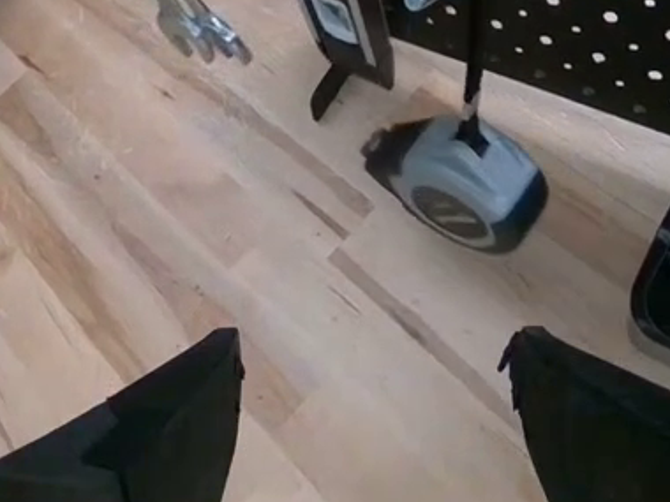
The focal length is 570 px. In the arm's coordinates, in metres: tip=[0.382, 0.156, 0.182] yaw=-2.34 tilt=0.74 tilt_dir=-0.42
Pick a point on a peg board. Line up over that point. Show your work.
Peg board: at (637, 20)
Where the gripper would land: (463, 408)
Offset right in the image ≈ 0.090 m
Offset up in the image ≈ 0.154 m
Image right, in the arm's axes = (cos(yaw), sin(yaw)) = (cos(-2.34), sin(-2.34)) = (-0.696, -0.718)
Image up, in the arm's axes = (-sin(yaw), cos(yaw)) = (0.718, -0.696)
Move = offset right · image right + offset up · image up = 0.090 · (-0.696, -0.718) + 0.154 · (0.718, -0.696) = (0.048, -0.172) m
New position = tip + move = (0.382, 0.156) + (0.048, -0.172) = (0.430, -0.016) m
Distance to move = √(0.048² + (-0.172)²) = 0.179 m
Lined up before the move (within 0.02 m)? 0.179 ≥ 0.02, so no
